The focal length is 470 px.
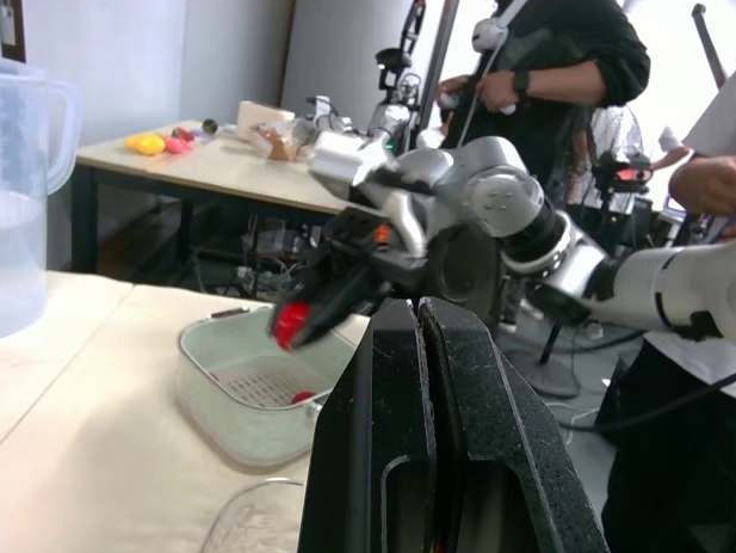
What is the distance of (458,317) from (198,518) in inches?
13.17

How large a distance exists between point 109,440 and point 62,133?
1.117 feet

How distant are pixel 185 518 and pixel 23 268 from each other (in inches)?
13.30

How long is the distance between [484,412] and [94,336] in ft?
1.842

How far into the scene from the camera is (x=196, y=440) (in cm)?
40.4

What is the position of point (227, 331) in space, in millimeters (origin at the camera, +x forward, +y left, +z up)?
(478, 143, -56)

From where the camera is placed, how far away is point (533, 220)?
1.213 ft

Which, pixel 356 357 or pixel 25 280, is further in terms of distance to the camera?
pixel 25 280

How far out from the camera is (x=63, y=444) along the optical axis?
376mm

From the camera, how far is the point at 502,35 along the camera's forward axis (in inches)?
39.59

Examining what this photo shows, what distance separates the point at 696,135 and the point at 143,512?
1020 millimetres

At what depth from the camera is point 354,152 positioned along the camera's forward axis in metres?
0.336

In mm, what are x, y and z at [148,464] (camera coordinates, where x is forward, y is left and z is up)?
(372, 175, -150)

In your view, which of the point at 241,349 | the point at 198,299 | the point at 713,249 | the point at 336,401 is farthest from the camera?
the point at 198,299

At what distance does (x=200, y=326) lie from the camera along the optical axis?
1.456 feet

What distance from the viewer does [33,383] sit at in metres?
0.433

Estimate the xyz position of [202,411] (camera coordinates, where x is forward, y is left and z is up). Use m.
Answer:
(0.396, 0.140, -0.114)

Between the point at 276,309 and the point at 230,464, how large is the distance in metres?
0.139

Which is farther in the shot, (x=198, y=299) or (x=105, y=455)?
(x=198, y=299)

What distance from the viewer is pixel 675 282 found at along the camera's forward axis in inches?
12.70

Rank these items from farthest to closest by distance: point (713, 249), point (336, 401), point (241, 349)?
point (241, 349), point (713, 249), point (336, 401)

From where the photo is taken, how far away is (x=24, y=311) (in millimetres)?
504

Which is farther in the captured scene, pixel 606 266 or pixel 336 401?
pixel 606 266
